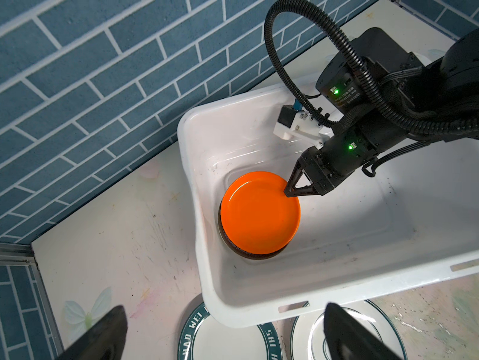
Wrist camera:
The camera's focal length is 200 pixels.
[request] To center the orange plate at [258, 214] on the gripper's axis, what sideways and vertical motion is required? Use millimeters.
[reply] Move the gripper 73 mm right and 120 mm down.
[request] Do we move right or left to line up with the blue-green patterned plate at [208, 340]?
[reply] I'm going with left.
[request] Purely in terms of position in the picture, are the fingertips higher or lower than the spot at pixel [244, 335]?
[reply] In the picture, the fingertips appear higher than the spot at pixel [244, 335].
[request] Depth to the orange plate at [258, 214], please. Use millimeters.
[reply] Its depth is about 398 mm.
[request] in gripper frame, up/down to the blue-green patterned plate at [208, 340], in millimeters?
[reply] Offset is 294 mm down.
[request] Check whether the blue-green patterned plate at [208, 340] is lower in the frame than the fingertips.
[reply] Yes.
